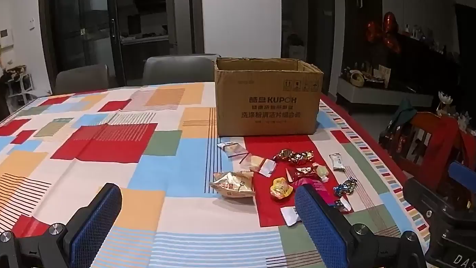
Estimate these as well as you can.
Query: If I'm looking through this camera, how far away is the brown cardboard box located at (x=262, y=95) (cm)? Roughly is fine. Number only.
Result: 42
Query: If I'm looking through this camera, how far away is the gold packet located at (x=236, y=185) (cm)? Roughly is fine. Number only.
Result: 29
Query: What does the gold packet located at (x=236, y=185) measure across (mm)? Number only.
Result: 37
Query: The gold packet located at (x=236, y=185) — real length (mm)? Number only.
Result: 62
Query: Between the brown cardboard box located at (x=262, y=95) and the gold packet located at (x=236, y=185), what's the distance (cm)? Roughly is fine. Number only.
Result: 21
